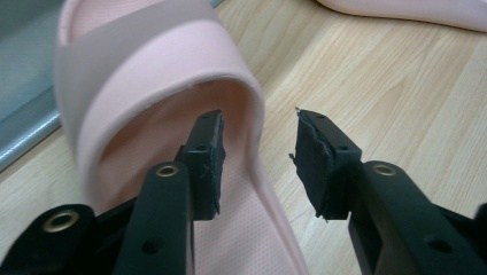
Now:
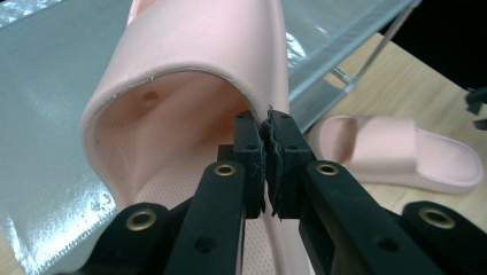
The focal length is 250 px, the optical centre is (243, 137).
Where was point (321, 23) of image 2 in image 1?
out of view
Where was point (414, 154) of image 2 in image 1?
out of view
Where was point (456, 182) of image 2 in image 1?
out of view
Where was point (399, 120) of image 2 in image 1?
out of view
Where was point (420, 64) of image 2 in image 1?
out of view
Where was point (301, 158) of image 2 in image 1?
on the gripper
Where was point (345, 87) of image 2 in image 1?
out of view
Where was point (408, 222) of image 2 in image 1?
on the gripper
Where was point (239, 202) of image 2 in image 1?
on the gripper
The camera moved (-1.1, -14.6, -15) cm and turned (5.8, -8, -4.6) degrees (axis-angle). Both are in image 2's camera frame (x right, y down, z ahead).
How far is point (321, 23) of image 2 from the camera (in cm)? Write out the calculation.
Same point in image 1: out of view, so can't triangulate
Depth by eye ≈ 25.6 cm
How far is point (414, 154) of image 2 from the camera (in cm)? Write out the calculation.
Same point in image 1: out of view, so can't triangulate
Depth by eye ≈ 31.5 cm
